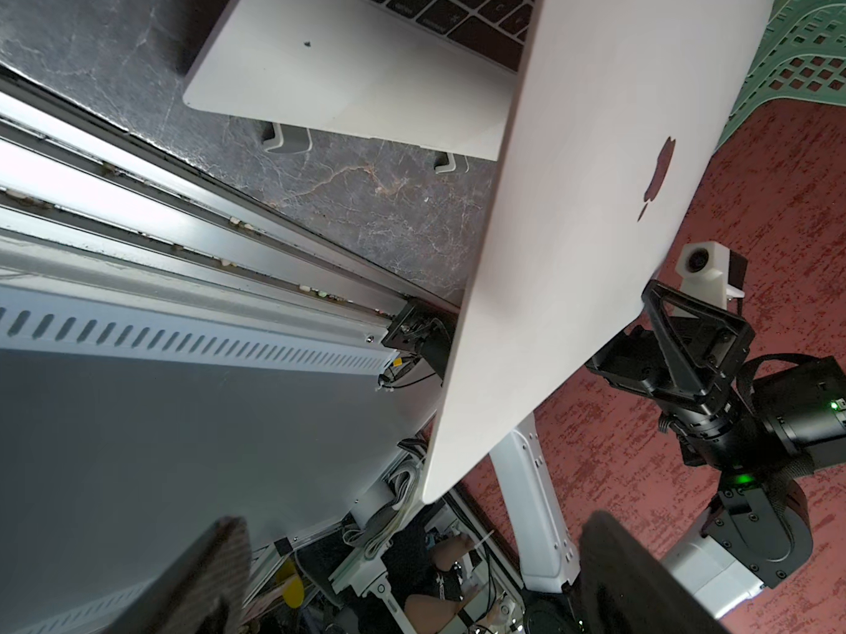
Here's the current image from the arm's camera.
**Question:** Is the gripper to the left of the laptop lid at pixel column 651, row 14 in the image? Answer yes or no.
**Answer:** Yes.

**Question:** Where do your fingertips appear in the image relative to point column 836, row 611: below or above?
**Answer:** Above.

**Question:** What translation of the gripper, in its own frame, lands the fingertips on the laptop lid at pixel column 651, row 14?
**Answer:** Right by 0.069 metres, up by 0.101 metres, forward by 0.080 metres.

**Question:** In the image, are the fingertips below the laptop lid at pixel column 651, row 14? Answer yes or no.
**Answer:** Yes.

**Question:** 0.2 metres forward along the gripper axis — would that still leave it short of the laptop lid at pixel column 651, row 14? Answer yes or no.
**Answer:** No.

